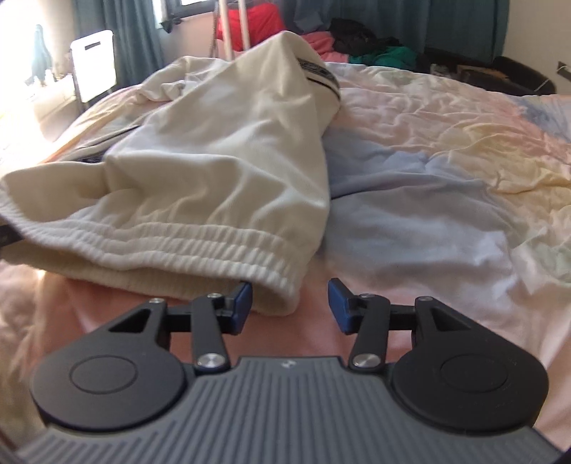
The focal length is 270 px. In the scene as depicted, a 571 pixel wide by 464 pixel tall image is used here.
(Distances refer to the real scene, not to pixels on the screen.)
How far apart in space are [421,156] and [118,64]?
6.757ft

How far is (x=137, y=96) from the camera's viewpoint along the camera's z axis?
0.508m

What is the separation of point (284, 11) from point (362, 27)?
46.5 cm

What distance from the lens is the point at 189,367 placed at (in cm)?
5.8

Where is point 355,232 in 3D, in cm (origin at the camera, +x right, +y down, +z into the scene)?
(5.5, 0.7, 22.0)

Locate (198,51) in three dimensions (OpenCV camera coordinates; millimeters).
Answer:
(-628, -1182, 1459)

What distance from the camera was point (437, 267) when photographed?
0.622 feet

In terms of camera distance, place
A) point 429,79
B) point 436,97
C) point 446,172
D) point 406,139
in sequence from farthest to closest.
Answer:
1. point 429,79
2. point 436,97
3. point 406,139
4. point 446,172

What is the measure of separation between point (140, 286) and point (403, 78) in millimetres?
690

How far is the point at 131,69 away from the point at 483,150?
2.052 meters

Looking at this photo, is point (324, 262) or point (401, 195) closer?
point (324, 262)

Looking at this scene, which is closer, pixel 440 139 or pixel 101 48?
pixel 440 139

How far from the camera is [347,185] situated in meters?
0.260

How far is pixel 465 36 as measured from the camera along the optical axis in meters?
1.130

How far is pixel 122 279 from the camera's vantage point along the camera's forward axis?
165 millimetres

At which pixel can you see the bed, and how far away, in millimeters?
(446, 185), 259 millimeters

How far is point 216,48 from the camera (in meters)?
1.096

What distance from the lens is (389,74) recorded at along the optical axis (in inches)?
22.07
